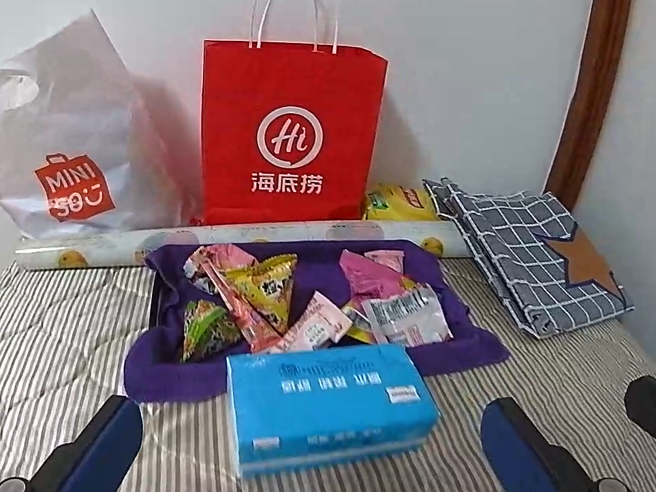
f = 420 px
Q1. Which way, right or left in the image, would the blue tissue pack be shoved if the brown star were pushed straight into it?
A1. Left.

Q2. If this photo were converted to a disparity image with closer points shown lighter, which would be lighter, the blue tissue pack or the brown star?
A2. The blue tissue pack.

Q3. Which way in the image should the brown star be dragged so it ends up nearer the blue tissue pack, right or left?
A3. Left.

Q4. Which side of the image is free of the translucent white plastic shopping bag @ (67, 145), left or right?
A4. Right.

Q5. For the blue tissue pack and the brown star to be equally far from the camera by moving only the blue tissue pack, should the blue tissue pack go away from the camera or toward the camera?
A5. Away from the camera.

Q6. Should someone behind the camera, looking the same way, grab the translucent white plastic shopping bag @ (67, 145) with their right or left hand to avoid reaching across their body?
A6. Left.

